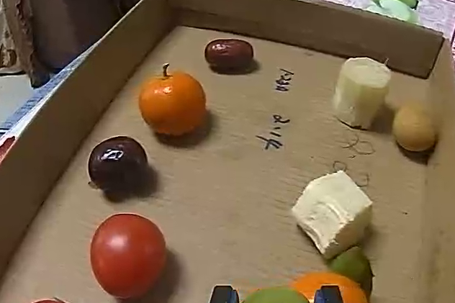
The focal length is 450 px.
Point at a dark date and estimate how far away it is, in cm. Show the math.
Position in the image: (229, 53)
Edges: (204, 56), (253, 56)
Size in the image = 253 - 204 = 49 px
True size: about 3.1 cm
Distance from the camera = focal length * true size / size in the image = 450 * 3.1 / 49 = 28.5 cm
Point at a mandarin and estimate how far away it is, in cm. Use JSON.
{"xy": [173, 101], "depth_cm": 22.3}
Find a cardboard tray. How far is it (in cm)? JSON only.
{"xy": [430, 173], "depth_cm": 23.4}
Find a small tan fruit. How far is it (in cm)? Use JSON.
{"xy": [414, 125], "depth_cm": 23.5}
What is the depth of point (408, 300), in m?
0.19
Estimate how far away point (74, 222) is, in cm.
20.5
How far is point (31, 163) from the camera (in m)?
0.20
